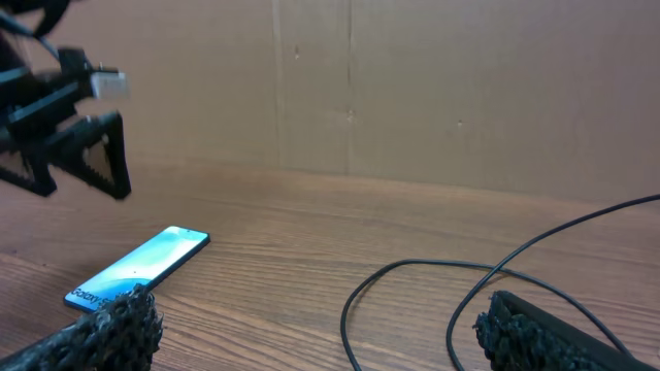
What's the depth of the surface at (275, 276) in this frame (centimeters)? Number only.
39.1
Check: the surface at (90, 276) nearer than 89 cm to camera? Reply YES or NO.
YES
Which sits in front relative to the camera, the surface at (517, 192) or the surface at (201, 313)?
surface at (201, 313)
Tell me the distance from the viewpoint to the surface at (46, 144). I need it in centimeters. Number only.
25.3
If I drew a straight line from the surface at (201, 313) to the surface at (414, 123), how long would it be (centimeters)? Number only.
44.3
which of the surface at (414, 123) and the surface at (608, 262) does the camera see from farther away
surface at (414, 123)
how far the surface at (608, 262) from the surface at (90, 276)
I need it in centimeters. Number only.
62.3
